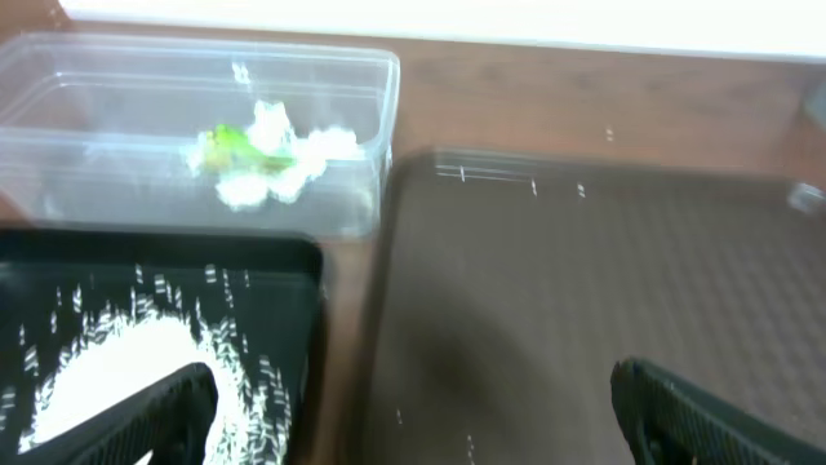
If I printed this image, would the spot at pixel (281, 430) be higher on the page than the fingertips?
no

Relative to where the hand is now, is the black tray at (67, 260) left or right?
left

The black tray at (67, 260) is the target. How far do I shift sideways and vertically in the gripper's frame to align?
26.5 centimetres left; 8.5 centimetres down

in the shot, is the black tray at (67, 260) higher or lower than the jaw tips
higher

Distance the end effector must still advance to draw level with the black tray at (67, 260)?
20.3 centimetres

